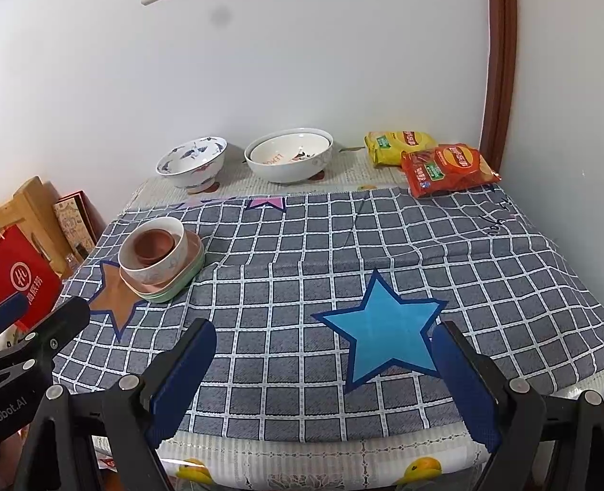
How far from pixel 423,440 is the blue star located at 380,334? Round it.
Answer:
around 6 in
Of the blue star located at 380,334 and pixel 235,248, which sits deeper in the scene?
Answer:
pixel 235,248
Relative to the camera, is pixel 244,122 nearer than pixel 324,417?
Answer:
no
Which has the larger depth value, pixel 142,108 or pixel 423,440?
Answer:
pixel 142,108
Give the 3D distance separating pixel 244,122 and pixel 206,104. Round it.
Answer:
around 4 in
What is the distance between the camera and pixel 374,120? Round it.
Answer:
around 27 in
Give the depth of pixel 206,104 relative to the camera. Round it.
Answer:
around 25 in
